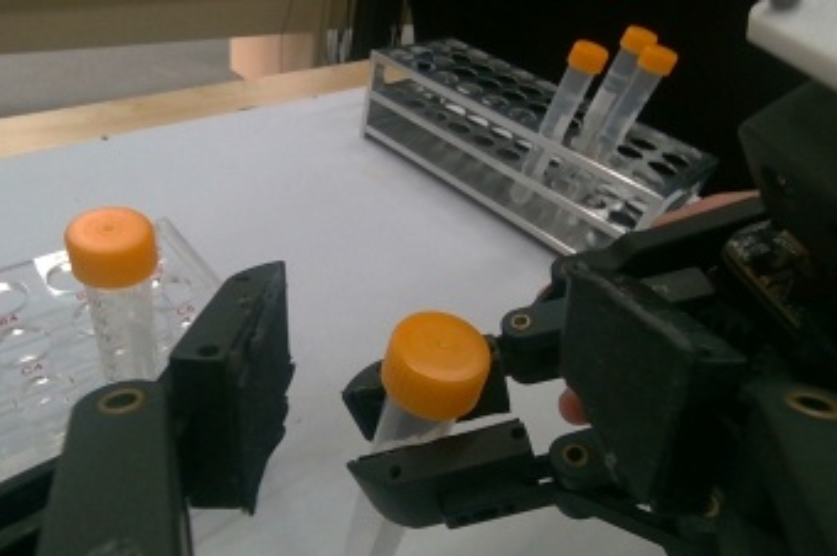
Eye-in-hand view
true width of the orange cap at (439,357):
2 cm
